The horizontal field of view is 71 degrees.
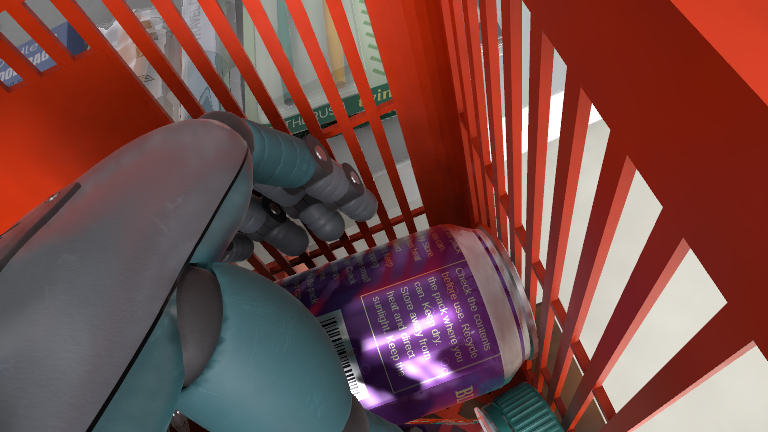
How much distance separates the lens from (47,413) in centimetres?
6.7

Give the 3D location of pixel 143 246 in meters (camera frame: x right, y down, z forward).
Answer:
(-0.040, 0.005, 0.090)

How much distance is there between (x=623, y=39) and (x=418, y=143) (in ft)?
0.532

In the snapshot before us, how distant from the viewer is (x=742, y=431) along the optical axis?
1.890 ft

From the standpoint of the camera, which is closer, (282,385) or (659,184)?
(659,184)

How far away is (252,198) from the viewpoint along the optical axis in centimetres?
20.7

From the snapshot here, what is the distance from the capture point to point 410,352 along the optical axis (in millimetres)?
176

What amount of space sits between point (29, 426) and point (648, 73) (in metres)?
0.085

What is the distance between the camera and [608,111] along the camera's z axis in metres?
0.076

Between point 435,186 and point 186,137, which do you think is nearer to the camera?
point 186,137

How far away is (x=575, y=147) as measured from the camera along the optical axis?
9.6cm

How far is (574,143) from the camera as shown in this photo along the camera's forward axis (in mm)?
94

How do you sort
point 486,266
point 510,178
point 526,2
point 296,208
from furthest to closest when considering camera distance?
point 296,208, point 486,266, point 510,178, point 526,2

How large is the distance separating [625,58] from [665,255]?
2.8 centimetres

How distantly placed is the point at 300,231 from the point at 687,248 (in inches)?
6.68

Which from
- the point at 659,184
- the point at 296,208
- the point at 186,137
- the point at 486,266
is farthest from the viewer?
the point at 296,208

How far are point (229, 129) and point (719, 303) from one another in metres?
0.682

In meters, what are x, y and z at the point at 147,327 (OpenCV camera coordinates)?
(-0.036, 0.017, 0.082)

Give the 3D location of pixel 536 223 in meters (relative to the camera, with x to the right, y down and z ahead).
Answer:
(0.041, 0.002, 0.143)

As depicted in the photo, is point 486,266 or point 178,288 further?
point 486,266

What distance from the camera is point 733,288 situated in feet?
0.199

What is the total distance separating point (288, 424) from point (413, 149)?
0.146 metres

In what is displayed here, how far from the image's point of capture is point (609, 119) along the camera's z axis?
0.077 metres
